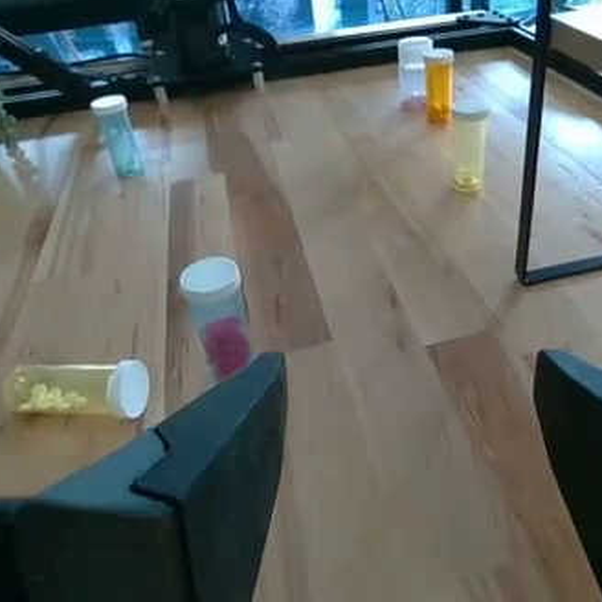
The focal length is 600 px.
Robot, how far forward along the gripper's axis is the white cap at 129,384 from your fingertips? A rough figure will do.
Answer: It's 15 centimeters.
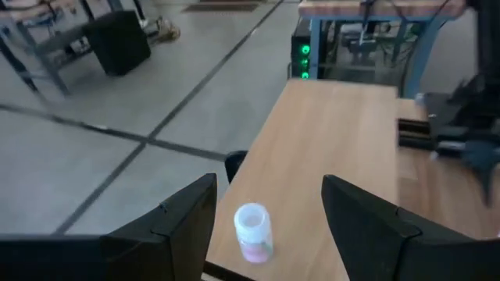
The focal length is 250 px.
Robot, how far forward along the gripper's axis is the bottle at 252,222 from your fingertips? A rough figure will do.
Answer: It's 10 centimeters.
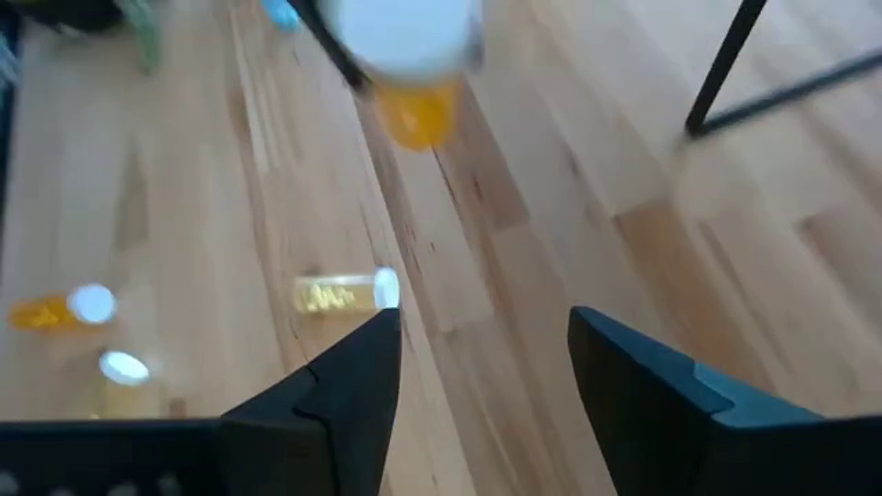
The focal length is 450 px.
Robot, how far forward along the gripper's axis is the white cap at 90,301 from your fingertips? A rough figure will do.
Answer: It's 18 centimeters.
